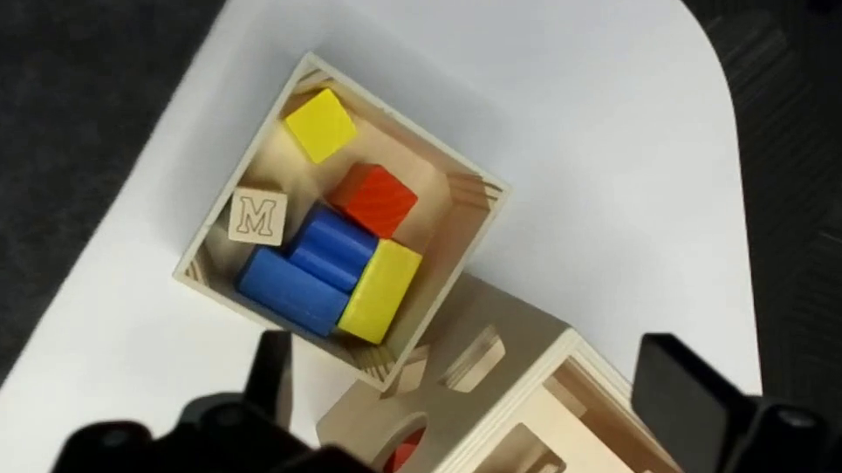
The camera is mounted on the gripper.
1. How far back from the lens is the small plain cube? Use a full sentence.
Relative to the camera, the small plain cube sits at a depth of 35.5cm.
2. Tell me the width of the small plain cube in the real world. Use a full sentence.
The span of the small plain cube from edge to edge is 3.0cm.
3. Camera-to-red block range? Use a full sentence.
The red block appears at a camera distance of 33.6cm.
